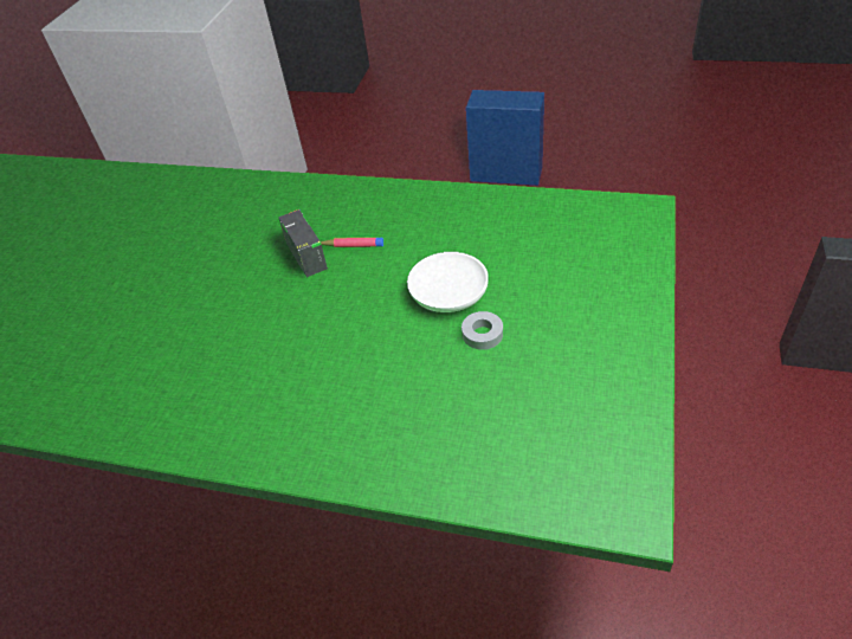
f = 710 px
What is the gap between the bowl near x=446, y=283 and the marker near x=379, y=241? 11 centimetres
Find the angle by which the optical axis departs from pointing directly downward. 44°
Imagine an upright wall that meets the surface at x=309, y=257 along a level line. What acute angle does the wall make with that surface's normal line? 90°
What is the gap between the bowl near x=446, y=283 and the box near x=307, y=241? 17 centimetres
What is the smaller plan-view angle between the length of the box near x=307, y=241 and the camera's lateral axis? 63°
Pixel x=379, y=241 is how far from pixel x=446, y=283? 17 centimetres
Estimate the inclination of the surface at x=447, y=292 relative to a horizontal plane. 0°
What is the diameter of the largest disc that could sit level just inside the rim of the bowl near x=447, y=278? 13 centimetres
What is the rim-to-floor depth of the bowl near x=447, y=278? 3 centimetres
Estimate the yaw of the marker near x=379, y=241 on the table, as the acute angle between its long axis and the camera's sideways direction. 5°
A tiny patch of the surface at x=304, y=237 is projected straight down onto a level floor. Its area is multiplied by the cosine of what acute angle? 0°
